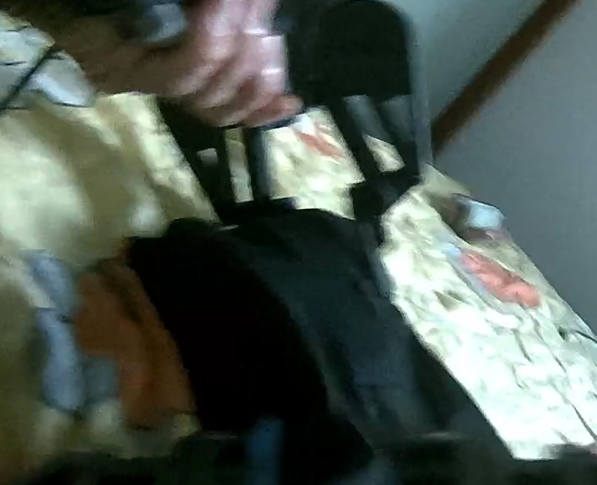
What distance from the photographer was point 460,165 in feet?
4.278

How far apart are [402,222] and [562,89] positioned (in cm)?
93.6

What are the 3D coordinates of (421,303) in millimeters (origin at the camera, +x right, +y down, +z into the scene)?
(82, 41, 359)

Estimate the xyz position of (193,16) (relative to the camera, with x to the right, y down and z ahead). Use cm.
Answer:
(-3.4, -7.1, 16.0)

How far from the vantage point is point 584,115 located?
3.688 ft

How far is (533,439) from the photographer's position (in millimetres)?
321

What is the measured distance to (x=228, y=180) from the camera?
0.241m

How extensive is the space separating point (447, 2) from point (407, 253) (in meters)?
0.833

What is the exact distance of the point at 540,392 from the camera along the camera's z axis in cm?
40.1

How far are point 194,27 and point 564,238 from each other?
1159 millimetres

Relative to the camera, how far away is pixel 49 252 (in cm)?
18.0

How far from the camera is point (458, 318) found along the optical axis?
1.283ft

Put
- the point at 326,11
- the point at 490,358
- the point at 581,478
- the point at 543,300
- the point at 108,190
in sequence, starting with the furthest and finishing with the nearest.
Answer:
1. the point at 543,300
2. the point at 490,358
3. the point at 108,190
4. the point at 326,11
5. the point at 581,478

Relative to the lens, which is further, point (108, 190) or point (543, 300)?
point (543, 300)

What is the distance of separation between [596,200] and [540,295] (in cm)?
56.3

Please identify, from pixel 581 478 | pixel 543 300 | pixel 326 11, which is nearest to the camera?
pixel 581 478

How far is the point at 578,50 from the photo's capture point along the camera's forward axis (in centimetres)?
113.2

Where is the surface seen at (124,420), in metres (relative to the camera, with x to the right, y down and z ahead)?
(-0.053, 0.052, 0.152)

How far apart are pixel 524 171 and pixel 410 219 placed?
83.5cm

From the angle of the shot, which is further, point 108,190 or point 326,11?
point 108,190

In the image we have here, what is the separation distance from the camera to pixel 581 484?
0.067m

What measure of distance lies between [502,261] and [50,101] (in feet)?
1.833
